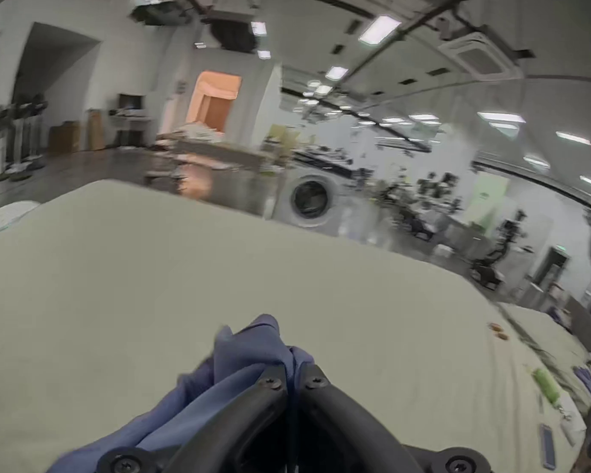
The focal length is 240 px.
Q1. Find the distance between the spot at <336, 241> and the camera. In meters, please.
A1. The camera is 1.029 meters from the spot at <336, 241>.

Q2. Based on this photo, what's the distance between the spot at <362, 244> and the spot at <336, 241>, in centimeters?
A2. About 15.2 centimeters apart.

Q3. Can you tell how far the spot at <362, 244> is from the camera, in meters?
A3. I'd say 1.097 meters.

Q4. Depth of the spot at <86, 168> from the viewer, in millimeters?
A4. That's 2678 millimeters.

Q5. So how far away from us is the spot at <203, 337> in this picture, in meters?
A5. Estimated at 0.366 meters.

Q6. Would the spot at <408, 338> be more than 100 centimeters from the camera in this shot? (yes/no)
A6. No

